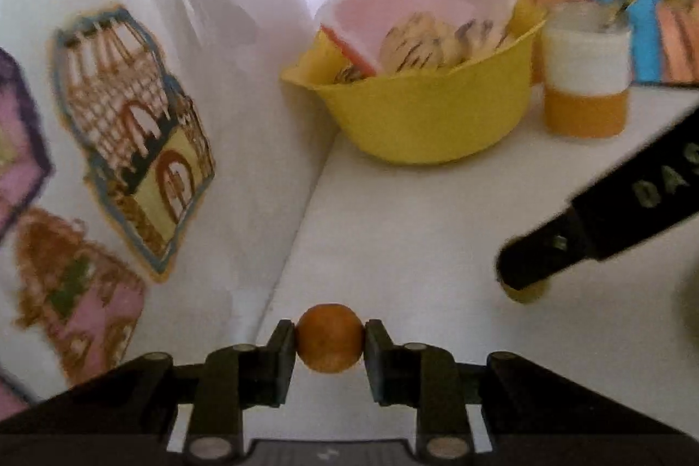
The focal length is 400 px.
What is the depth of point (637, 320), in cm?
15.4
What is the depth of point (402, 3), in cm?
25.6
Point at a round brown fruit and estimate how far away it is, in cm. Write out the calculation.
Pixel: (330, 332)
Opposite edges: (329, 304), (329, 373)
Apparent size = 373 - 304 = 69 px
True size ~ 2.4 cm
Distance = focal length * true size / apparent size = 400 * 2.4 / 69 = 13.9 cm
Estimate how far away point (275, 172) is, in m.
0.270
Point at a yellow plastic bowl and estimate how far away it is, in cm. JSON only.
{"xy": [411, 116], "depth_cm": 25.5}
